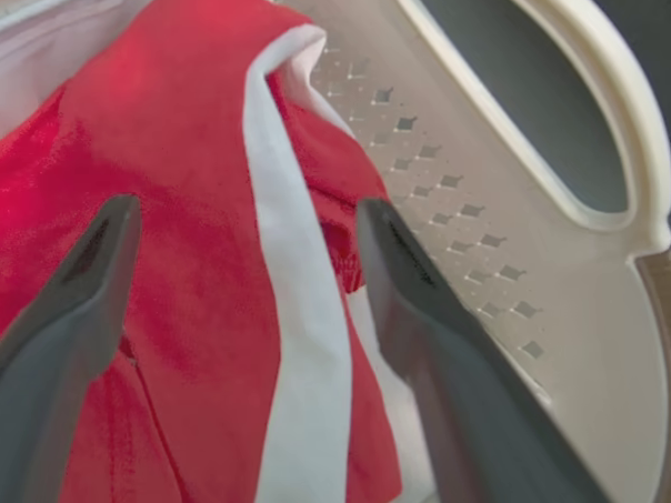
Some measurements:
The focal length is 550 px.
Relative to the camera, the point at [326, 498] sits at a depth of 14.0 centimetres.
Relative to the camera, the point at [221, 491] sits at a depth of 13.9 centimetres.
Relative to the camera, the point at [403, 177] sits at a depth of 20.4 centimetres.
Relative to the camera, the point at [570, 498] sits at a depth of 6.4 centimetres.
Relative to the camera, the point at [622, 472] sits at a depth of 17.1 centimetres.
Relative to the camera, the point at [610, 61] sits at a depth of 13.9 centimetres.
The depth of the point at [291, 238] is 12.9 centimetres.
A straight line from the point at [221, 491] to the point at [291, 238] would be 6.6 centimetres long.
